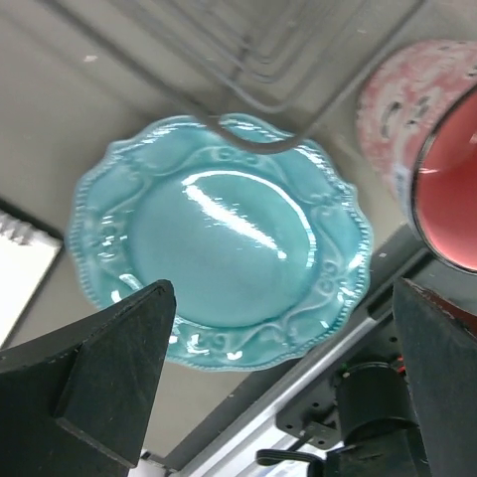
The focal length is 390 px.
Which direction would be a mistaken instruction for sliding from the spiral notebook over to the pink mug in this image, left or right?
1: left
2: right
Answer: 1
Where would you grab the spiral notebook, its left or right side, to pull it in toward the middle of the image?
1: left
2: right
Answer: 2
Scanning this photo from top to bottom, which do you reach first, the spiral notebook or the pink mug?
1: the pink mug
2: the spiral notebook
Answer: 1
